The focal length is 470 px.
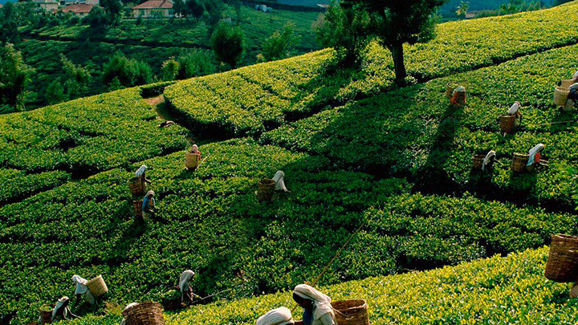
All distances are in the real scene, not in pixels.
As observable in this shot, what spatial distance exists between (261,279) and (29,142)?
79.5 feet

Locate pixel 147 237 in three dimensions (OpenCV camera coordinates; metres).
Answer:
(-6.11, 3.25, 20.64)

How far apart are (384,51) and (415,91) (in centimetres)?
1073

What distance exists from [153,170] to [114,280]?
8755 millimetres

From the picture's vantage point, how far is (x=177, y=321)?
552 inches

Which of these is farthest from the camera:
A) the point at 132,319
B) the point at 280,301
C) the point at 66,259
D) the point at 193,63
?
the point at 193,63

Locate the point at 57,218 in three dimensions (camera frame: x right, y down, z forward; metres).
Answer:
(-11.37, 2.75, 23.58)

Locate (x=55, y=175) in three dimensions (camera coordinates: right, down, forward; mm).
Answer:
(-13759, 742, 28259)

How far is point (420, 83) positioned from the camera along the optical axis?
1260 inches

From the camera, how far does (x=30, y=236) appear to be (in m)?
22.5

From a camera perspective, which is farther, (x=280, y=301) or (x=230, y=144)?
(x=230, y=144)

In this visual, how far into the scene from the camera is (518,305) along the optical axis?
373 inches

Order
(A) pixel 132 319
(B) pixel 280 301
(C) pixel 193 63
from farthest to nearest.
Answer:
(C) pixel 193 63 > (B) pixel 280 301 > (A) pixel 132 319

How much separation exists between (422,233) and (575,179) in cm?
568

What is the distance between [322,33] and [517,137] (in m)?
26.1

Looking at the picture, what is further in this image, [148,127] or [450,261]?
[148,127]

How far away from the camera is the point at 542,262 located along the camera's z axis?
12.3m

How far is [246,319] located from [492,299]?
20.8ft

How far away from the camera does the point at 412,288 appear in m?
12.6

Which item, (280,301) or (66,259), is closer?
(280,301)

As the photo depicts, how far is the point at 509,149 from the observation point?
20542 millimetres

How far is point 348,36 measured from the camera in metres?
36.7

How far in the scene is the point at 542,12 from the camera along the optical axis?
44.6 metres
